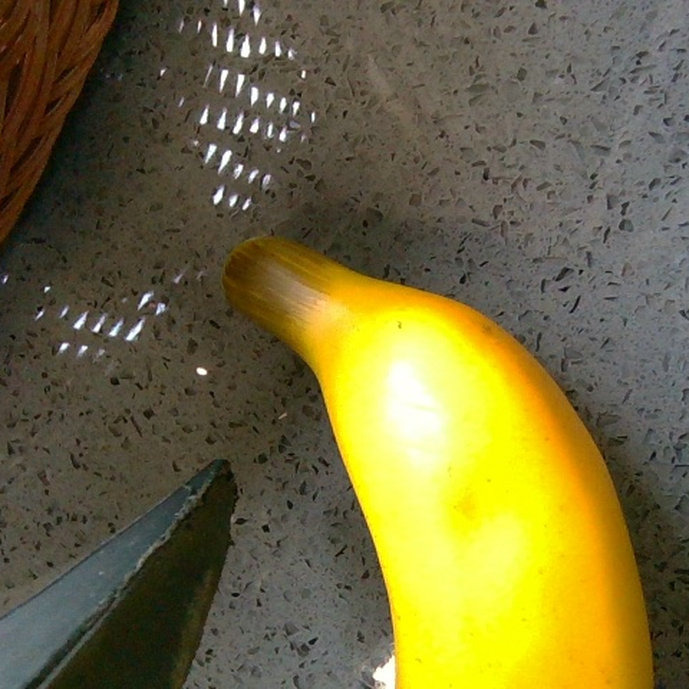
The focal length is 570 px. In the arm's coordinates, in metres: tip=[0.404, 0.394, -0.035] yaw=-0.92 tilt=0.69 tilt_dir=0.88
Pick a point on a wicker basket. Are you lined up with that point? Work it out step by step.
Wicker basket: pixel (29, 49)
Going straight down, the gripper lands at: (468, 479)
Offset right in the picture ≈ -0.079 m
Offset up in the picture ≈ 0.076 m
Picture right, in the arm's axes = (cos(yaw), sin(yaw)) = (cos(-0.92), sin(-0.92)) = (0.606, -0.796)
Picture up, in the arm's axes = (-sin(yaw), cos(yaw)) = (0.796, 0.606)
Move = offset right * picture right + offset up * picture up = -0.079 * (0.606, -0.796) + 0.076 * (0.796, 0.606) = (0.013, 0.109) m
Goal = tip + move = (0.404, 0.394) + (0.013, 0.109) = (0.417, 0.503) m
Length of the move = sqrt(0.013^2 + 0.109^2) = 0.110 m
Lined up (within 0.02 m)? 0.110 >= 0.02, so no
